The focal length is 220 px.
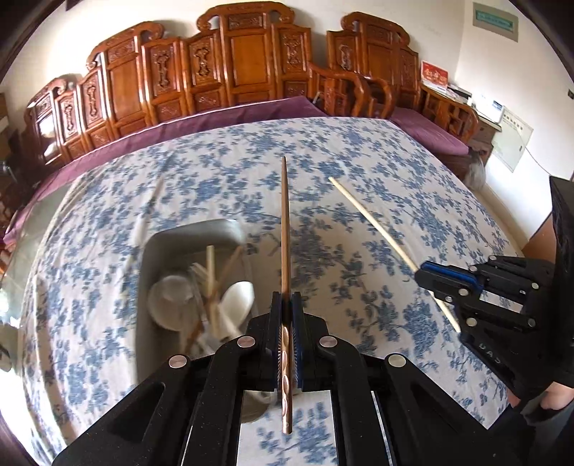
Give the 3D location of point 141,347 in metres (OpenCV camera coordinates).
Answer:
(-0.137, 0.098, 0.158)

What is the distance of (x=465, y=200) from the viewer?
373mm

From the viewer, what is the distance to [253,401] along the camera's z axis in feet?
0.566

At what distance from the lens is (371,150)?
18.19 inches

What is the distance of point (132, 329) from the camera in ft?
0.683

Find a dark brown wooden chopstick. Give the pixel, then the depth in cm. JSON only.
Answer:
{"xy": [285, 229], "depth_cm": 15.5}

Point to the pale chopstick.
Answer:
(373, 222)

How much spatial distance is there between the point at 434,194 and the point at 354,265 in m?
0.268

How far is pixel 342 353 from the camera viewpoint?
0.072 meters

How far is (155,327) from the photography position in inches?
7.74

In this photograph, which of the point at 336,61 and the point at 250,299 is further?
the point at 336,61

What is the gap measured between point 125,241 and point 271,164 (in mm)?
303

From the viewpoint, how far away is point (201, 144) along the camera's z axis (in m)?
0.475

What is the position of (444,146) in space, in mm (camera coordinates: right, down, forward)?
(763, -473, 785)

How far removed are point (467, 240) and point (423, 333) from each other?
0.218m

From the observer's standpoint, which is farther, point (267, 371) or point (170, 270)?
point (170, 270)

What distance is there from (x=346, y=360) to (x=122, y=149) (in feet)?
3.860

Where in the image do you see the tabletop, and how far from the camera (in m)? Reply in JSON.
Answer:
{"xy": [358, 151], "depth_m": 0.457}

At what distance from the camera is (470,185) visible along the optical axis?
4.020 feet

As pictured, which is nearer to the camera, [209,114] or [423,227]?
[423,227]
